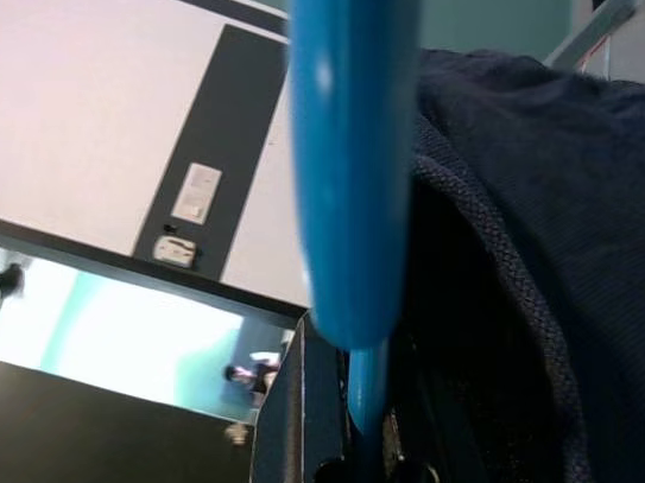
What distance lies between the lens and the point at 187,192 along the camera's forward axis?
1.095 m

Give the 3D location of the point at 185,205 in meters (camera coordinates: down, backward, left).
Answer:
(-0.081, -1.085, 0.315)

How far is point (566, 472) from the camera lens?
77 mm

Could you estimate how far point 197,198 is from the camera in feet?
3.595

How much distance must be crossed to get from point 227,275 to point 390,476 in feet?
3.320

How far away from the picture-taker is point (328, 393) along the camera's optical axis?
7.3 cm

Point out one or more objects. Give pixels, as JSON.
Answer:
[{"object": "blue hanger", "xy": [355, 203]}]

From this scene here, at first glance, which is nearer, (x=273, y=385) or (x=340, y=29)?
(x=340, y=29)

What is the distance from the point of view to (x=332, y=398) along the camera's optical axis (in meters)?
0.073

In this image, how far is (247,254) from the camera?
3.512 ft

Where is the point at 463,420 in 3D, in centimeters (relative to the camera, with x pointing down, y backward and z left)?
(2.7, -7.2, -2.1)

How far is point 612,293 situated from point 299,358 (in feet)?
0.211

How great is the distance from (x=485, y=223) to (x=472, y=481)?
1.64 inches

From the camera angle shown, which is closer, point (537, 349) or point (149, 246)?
point (537, 349)

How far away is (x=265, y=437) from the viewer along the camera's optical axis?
73 mm

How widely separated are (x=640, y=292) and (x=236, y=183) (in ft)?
3.519

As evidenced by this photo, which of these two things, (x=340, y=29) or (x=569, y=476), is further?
(x=569, y=476)

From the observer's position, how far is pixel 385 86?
2.06 inches
